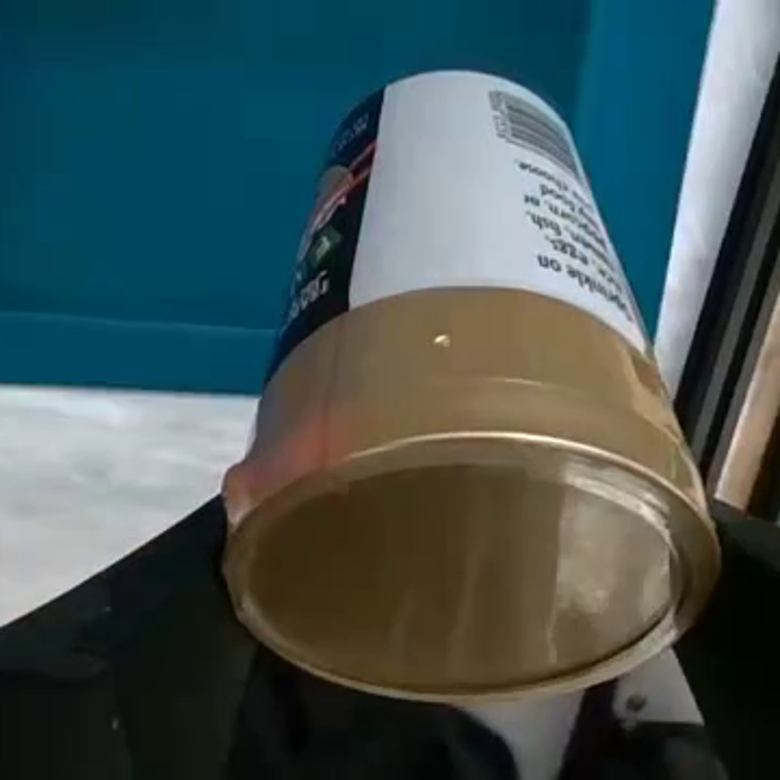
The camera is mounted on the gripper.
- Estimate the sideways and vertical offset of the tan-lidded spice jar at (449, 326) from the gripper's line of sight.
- Left: 0.1 inches; up: 1.3 inches
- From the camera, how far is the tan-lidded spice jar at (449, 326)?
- 3.5 inches
